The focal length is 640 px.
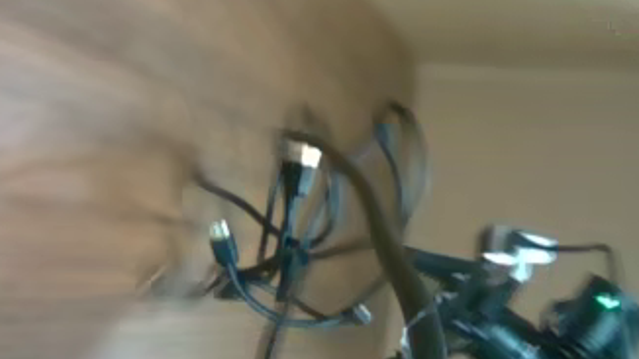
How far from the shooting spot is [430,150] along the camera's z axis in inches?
42.69

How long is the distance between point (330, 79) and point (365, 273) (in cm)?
30.8

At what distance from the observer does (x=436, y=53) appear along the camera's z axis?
3.460 ft

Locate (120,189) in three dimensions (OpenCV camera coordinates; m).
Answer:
(-0.135, 0.006, 0.474)

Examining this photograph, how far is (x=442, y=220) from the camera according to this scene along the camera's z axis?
3.473ft

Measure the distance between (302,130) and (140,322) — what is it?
29.5 cm

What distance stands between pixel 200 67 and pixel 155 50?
0.06 m

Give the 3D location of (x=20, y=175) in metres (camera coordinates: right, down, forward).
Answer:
(-0.168, -0.003, 0.400)

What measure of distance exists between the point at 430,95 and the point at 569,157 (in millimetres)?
264

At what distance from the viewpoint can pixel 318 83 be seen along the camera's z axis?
744 millimetres

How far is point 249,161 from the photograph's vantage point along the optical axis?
624mm

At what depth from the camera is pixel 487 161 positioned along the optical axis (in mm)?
1039

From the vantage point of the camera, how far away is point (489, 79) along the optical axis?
1052 millimetres

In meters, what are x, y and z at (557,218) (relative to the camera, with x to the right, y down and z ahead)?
(0.381, 0.064, 0.976)

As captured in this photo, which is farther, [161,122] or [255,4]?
[255,4]

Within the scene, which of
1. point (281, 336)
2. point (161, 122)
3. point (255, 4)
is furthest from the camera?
point (281, 336)

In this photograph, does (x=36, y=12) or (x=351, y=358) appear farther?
(x=351, y=358)

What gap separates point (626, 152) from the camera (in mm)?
944

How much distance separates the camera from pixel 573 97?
3.239 ft

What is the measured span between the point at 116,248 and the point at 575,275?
2.393ft

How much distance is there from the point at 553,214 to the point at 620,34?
0.30 m

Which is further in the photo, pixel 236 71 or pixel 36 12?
pixel 236 71

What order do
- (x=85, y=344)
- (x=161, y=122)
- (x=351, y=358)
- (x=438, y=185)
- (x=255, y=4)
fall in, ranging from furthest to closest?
(x=438, y=185)
(x=351, y=358)
(x=255, y=4)
(x=161, y=122)
(x=85, y=344)
